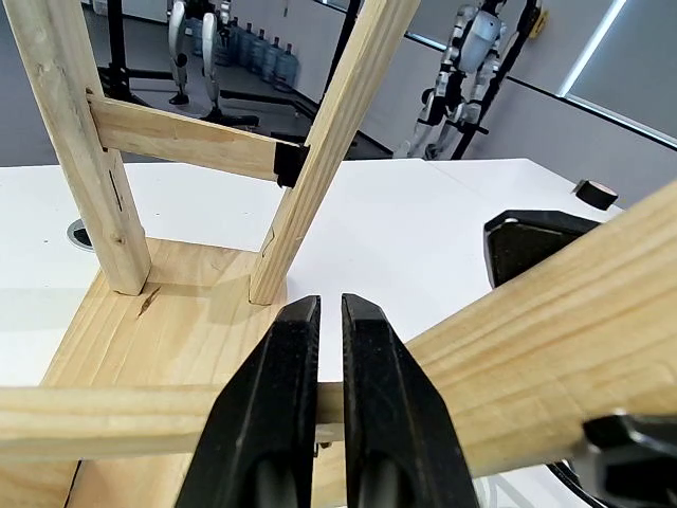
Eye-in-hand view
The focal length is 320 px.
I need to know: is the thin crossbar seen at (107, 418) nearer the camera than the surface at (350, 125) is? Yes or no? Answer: Yes.
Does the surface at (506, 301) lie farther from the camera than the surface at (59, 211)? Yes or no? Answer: No.
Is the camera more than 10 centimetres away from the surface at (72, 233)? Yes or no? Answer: Yes.
